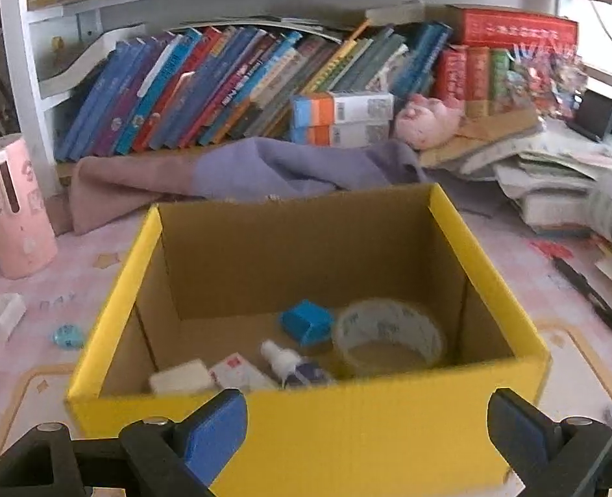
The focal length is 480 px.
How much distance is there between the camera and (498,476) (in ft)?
0.852

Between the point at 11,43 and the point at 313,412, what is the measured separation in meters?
0.698

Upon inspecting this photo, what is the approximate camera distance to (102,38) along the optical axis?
64.0 centimetres

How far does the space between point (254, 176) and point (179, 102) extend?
0.211m

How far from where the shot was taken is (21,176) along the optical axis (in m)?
0.497

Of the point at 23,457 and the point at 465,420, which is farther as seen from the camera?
the point at 465,420

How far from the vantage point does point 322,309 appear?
1.342ft

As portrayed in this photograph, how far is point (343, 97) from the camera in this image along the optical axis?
26.46 inches

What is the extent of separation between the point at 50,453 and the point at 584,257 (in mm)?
546

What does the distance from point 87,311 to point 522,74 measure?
2.189ft

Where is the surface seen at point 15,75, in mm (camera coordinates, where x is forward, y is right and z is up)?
(607, -447, 265)

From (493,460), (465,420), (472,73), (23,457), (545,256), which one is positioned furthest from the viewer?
(472,73)

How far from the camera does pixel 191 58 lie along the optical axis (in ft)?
2.293

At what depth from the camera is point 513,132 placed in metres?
0.583

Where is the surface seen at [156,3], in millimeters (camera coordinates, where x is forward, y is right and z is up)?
(814, -297, 468)

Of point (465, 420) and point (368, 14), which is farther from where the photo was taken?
point (368, 14)

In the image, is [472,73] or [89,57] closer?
[89,57]

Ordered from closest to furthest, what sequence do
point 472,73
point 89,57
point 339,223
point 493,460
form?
1. point 493,460
2. point 339,223
3. point 89,57
4. point 472,73

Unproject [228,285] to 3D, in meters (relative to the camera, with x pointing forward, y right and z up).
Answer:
(0.426, -0.069, -0.032)

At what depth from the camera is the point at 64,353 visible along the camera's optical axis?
41.1cm

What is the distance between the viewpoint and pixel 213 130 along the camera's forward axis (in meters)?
0.757

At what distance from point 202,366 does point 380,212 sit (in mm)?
190

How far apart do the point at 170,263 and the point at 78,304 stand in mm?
151
